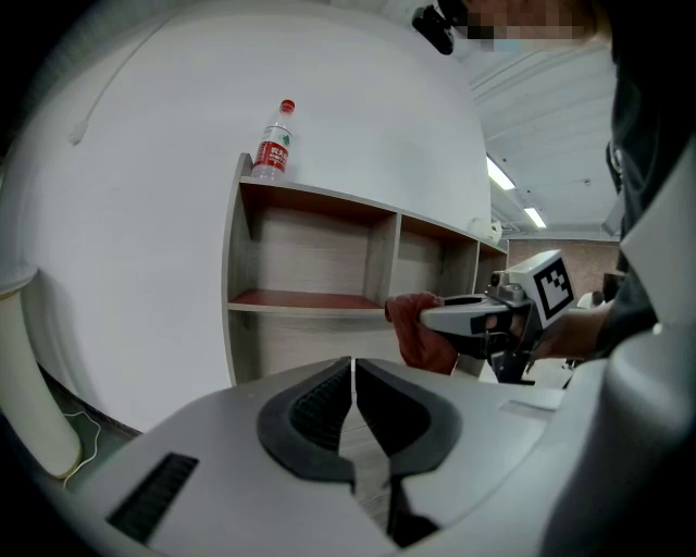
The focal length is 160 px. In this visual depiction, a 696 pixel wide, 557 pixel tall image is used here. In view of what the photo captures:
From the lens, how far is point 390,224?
1.119 ft

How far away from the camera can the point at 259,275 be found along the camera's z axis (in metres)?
0.371

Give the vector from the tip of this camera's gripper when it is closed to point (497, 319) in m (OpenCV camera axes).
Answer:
(0.153, -0.009, 0.030)

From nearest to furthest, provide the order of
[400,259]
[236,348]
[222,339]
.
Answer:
[236,348] → [222,339] → [400,259]

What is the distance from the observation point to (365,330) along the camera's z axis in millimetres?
483

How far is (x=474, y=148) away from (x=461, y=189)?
332 millimetres

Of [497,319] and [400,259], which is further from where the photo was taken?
[400,259]

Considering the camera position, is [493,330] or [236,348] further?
[236,348]

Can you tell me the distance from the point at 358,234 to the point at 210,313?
44.4cm

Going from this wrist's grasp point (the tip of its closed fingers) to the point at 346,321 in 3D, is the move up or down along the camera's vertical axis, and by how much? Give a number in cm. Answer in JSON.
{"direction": "down", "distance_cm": 7.0}

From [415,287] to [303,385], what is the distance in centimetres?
51.6

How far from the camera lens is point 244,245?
307 millimetres

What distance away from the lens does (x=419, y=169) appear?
0.477 m

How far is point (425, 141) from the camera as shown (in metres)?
0.476

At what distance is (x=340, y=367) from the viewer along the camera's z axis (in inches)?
3.67

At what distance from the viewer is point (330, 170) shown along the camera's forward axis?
39.0cm

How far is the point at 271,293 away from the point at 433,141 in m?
0.771

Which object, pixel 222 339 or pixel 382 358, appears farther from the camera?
pixel 382 358

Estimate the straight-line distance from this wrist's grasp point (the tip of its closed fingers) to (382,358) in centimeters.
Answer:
47.6

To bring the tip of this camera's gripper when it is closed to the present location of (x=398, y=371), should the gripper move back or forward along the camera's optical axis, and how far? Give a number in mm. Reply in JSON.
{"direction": "back", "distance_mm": 25}

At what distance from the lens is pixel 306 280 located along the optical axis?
16.13 inches

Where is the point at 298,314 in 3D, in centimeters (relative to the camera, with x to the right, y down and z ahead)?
(-13.5, 9.6, 41.1)

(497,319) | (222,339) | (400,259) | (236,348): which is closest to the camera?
(497,319)

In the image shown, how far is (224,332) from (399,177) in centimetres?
60.2

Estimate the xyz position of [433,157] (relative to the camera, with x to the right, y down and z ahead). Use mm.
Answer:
(312, -456, 493)

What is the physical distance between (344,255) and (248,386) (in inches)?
15.30

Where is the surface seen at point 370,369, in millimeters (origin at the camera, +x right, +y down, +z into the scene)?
(12, 55, 91)
